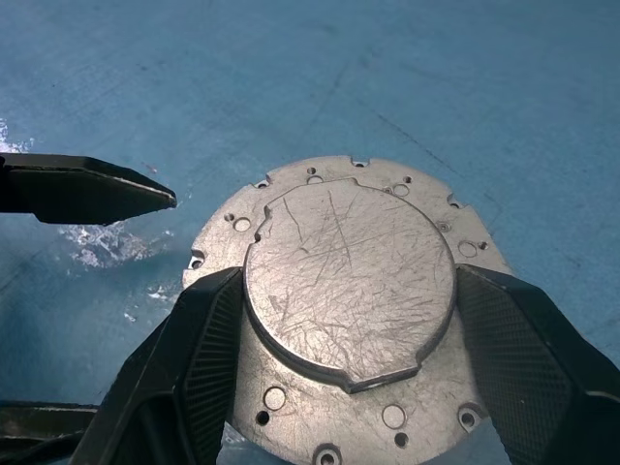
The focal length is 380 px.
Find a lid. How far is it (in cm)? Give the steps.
Pixel: (349, 282)
Opposite edges: (252, 244), (445, 325)
Apparent size = √((445 − 252)² + (325 − 244)²) = 209 px
Physical size ≈ 5.4 cm
Distance = focal length × physical size / apparent size = 380 × 5.4 / 209 = 9.8 cm
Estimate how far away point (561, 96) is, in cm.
23.3
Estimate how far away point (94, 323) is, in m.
0.155
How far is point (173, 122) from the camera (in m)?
0.221
